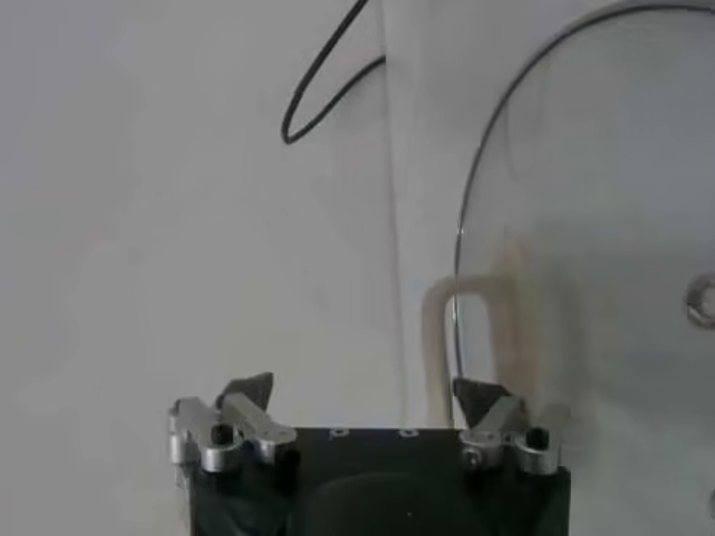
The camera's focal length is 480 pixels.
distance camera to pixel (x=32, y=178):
49.0 cm.
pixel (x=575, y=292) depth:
20.5 cm.
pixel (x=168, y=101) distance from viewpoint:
51.3 cm.
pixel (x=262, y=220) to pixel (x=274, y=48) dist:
19.3 cm.
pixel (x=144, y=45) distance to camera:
50.8 cm.
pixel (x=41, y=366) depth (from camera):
49.3 cm.
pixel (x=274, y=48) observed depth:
53.1 cm.
